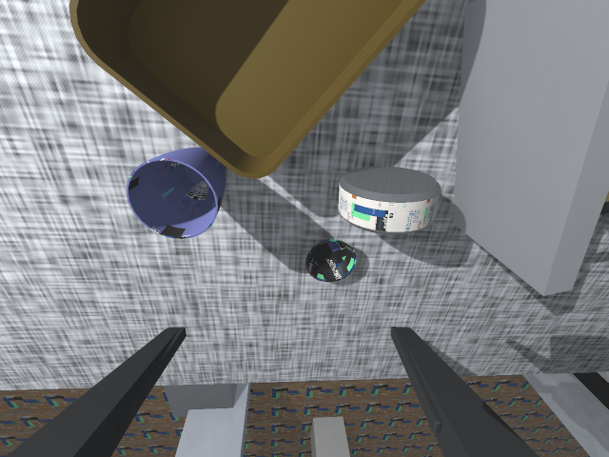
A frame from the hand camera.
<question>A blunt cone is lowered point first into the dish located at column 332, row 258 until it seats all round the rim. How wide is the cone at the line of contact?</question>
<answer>55 millimeters.</answer>
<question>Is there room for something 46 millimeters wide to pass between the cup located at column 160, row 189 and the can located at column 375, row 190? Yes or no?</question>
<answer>Yes.</answer>
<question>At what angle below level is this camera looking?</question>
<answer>61°.</answer>
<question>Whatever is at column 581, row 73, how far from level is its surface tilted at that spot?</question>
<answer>90°.</answer>
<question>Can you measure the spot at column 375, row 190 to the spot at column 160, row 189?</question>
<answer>173 millimeters.</answer>
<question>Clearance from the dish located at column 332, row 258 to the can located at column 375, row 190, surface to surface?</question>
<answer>42 millimeters.</answer>
